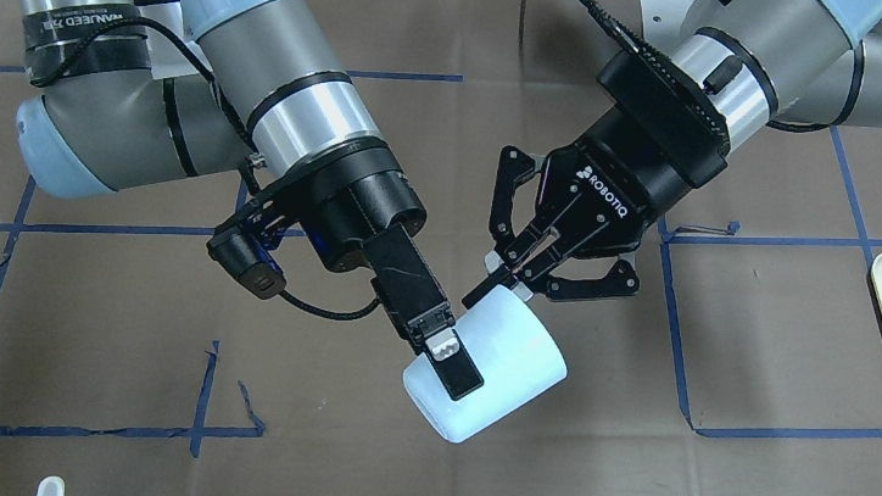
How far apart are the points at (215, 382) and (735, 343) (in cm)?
54.9
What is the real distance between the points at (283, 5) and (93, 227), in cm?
53.5
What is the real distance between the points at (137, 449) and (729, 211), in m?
0.70
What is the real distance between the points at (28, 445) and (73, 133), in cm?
38.0
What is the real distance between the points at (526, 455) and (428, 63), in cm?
54.3
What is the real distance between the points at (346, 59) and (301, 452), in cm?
53.1
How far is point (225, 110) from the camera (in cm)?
62.0
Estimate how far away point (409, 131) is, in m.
1.04
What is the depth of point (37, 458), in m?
0.82
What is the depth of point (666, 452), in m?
0.85
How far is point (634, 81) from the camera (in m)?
0.47
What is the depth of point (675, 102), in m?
0.47
